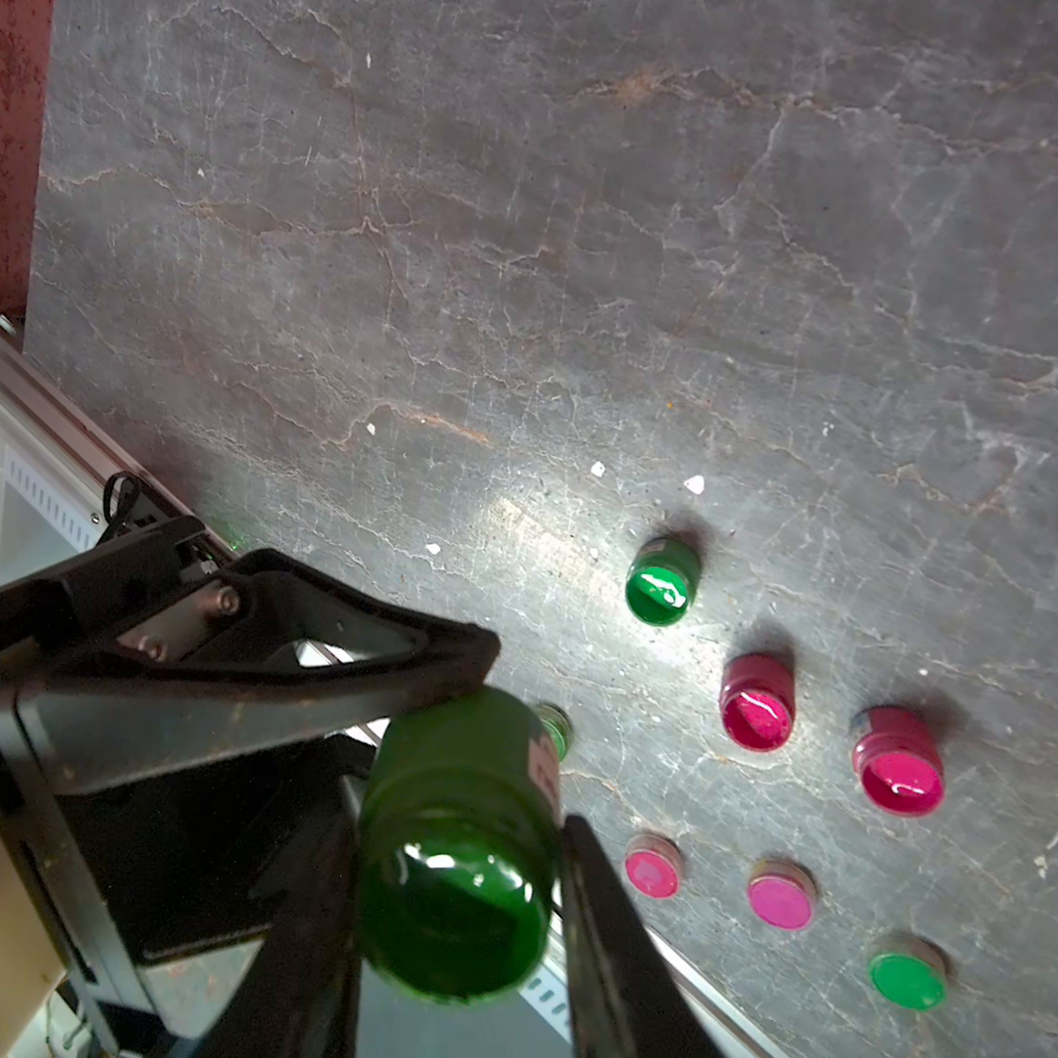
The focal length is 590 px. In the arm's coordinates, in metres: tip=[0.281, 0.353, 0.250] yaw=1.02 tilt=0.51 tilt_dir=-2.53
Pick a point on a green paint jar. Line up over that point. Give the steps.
Green paint jar: pixel (459, 839)
Going straight down, the gripper lands at: (467, 856)
Error right in the picture ~ 0.003 m
Error up in the picture ~ 0.012 m
Picture right, in the arm's axes = (cos(yaw), sin(yaw)) = (cos(1.02), sin(1.02)) = (0.523, 0.852)
Picture up, in the arm's axes = (-sin(yaw), cos(yaw)) = (-0.852, 0.523)
Move = error right * picture right + error up * picture up = 0.003 * (0.523, 0.852) + 0.012 * (-0.852, 0.523) = (-0.009, 0.009) m
Goal = tip + move = (0.281, 0.353) + (-0.009, 0.009) = (0.272, 0.362) m
Distance to move = sqrt((-0.009)**2 + 0.009**2) = 0.013 m
Lined up before the move (within 0.02 m)? 0.013 < 0.02, so yes
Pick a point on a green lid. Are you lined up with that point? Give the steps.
Green lid: pixel (906, 964)
Going straight down, the gripper lands at: (467, 856)
Error right in the picture ~ 0.125 m
Error up in the picture ~ -0.206 m
Picture right, in the arm's axes = (cos(yaw), sin(yaw)) = (cos(1.02), sin(1.02)) = (0.523, 0.852)
Picture up, in the arm's axes = (-sin(yaw), cos(yaw)) = (-0.852, 0.523)
Move = error right * picture right + error up * picture up = 0.125 * (0.523, 0.852) + (-0.206) * (-0.852, 0.523) = (0.241, -0.001) m
Goal = tip + move = (0.281, 0.353) + (0.241, -0.001) = (0.522, 0.352) m
Distance to move = sqrt(0.241**2 + (-0.001)**2) = 0.241 m
Lined up (within 0.02 m)? 0.241 >= 0.02, so no
